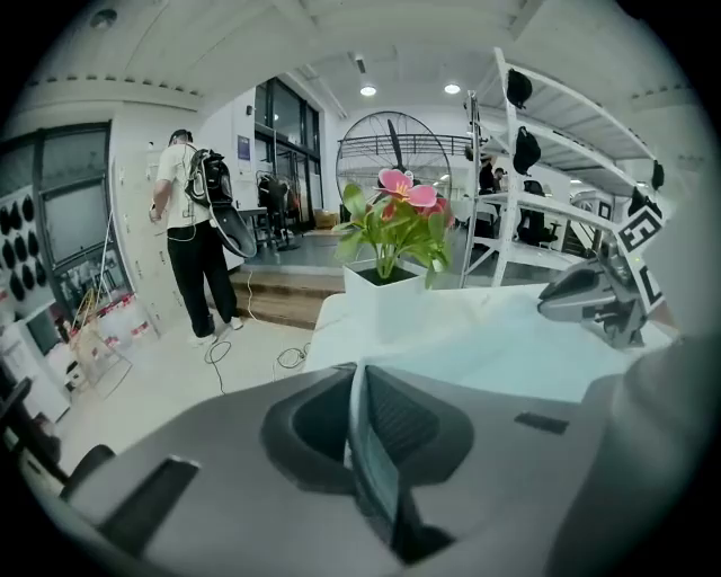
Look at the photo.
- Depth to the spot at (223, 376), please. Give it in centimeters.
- That's 85.5 centimeters.
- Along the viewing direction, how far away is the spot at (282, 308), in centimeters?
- 143.3 centimeters or so.
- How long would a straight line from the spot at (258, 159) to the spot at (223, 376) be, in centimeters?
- Best guess: 415.2 centimeters.
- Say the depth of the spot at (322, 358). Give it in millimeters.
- 149 millimeters, roughly.
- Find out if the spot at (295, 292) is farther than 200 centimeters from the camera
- No.
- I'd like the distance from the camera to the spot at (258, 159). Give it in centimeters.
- About 292.0 centimeters.
